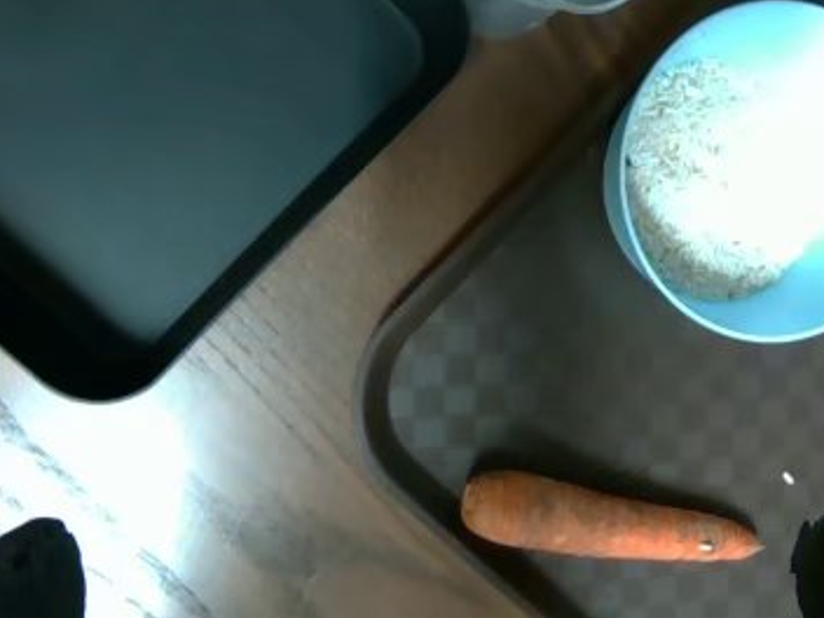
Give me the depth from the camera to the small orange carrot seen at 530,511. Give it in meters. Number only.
0.282

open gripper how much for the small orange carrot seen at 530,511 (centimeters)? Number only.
2.2

